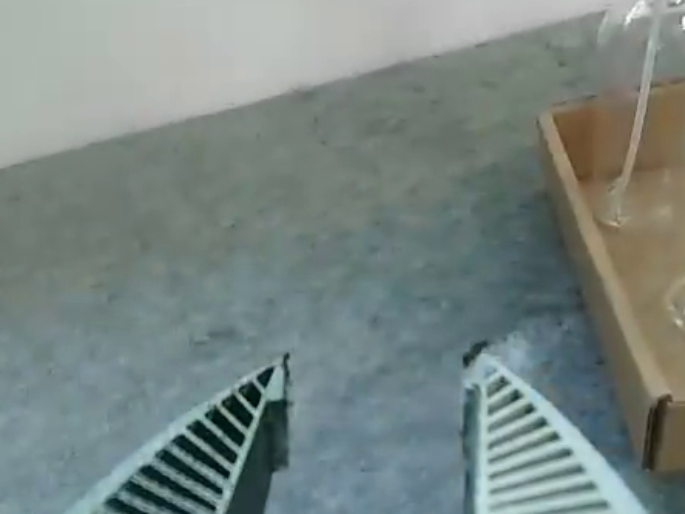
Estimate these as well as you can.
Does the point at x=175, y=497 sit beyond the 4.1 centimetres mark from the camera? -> Yes
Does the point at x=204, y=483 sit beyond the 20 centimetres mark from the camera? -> No
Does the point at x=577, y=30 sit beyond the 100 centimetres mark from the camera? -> No
